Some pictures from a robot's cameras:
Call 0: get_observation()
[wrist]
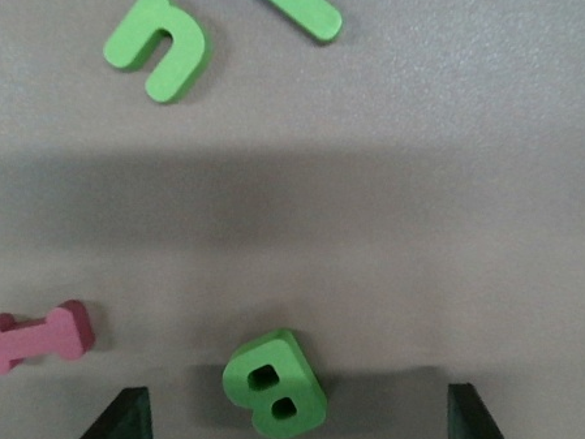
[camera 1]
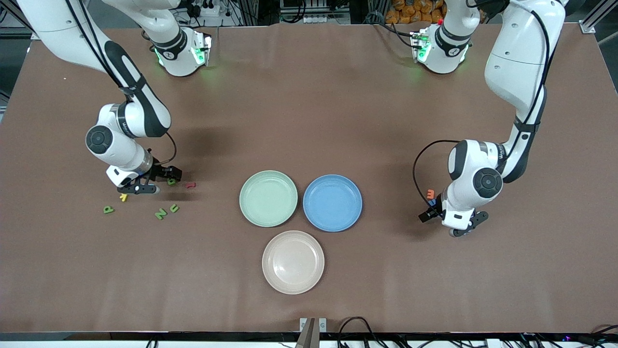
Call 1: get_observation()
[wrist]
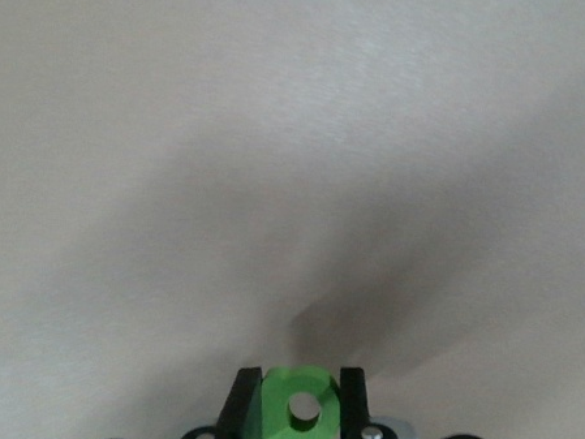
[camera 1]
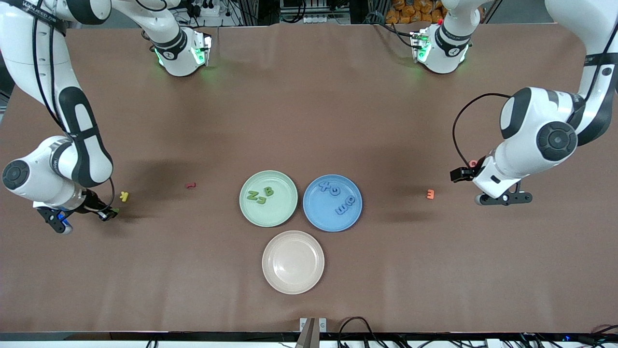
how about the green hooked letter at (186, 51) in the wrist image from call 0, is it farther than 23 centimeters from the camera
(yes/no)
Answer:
no
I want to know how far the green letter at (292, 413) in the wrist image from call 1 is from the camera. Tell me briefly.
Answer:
Looks like 15.5 centimeters.
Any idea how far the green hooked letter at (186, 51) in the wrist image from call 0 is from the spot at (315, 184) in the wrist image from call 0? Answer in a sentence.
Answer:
It comes to 5.1 centimeters.
